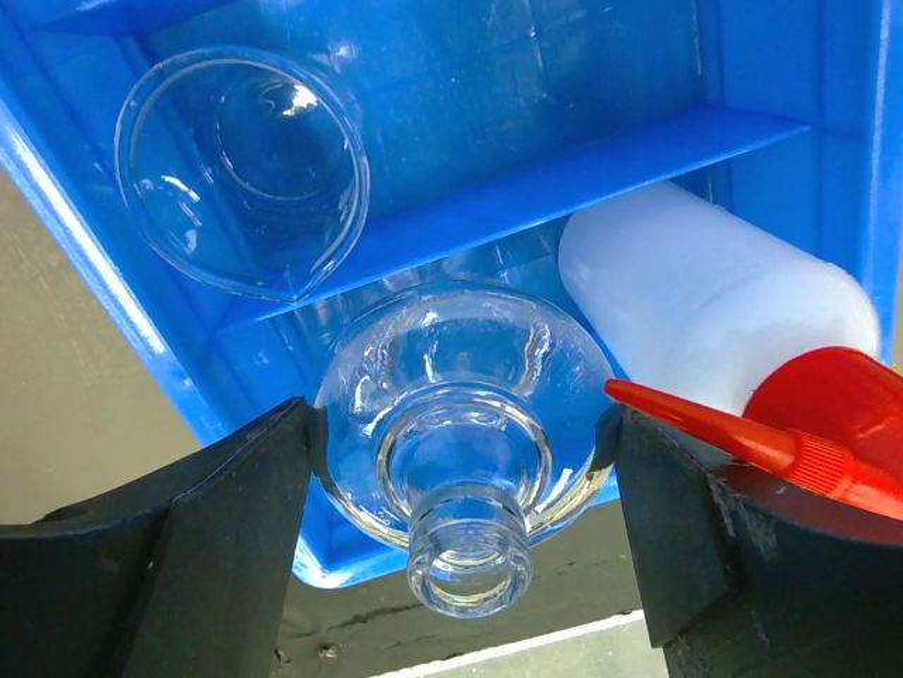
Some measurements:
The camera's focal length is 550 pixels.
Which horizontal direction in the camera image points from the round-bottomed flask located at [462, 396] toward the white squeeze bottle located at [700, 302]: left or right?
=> right
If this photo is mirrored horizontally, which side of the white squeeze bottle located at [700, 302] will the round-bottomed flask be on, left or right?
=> right
